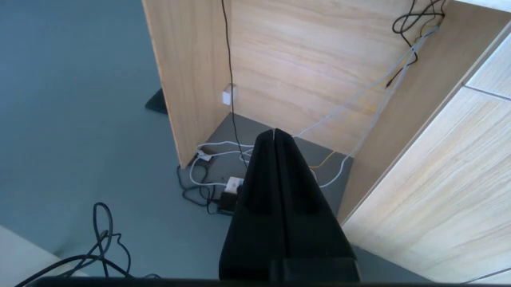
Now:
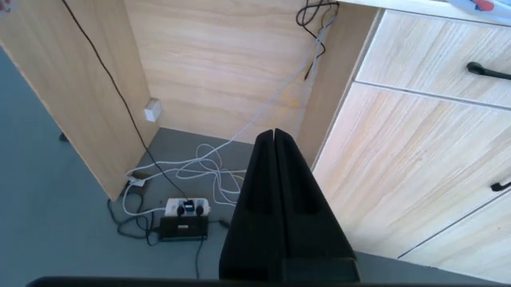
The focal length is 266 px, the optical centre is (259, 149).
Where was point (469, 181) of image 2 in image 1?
out of view
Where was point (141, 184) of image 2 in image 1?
[208, 159]
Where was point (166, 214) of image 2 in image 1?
[226, 189]
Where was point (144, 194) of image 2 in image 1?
[209, 168]
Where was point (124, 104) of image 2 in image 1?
[211, 84]
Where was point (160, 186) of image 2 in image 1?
[224, 164]
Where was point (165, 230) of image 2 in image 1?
[224, 204]
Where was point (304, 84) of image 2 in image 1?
[384, 92]
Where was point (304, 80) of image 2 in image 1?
[385, 88]
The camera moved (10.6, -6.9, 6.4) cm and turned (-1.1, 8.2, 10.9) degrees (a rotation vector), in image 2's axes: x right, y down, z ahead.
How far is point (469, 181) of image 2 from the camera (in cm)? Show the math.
In image 1: out of view, so can't triangulate
Estimated depth ≈ 63.4 cm
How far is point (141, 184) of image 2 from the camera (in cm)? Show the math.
In image 1: (208, 159)
Lens distortion: small
Without the rotation = (208, 159) rotated by (1.1, -8.2, -10.9) degrees = (170, 168)
Parallax in x = 170 − 141 = 29 px
Pixels from centre = 170 − 259 = -89 px
Depth = (focal length × move right − pixels from centre × move ahead) ÷ parallax = (266 × 10.6 − (-89) × 6.4) ÷ 29 = (2819.6 − (-569.6)) ÷ 29 = 3389.2 ÷ 29 = 116.9 cm
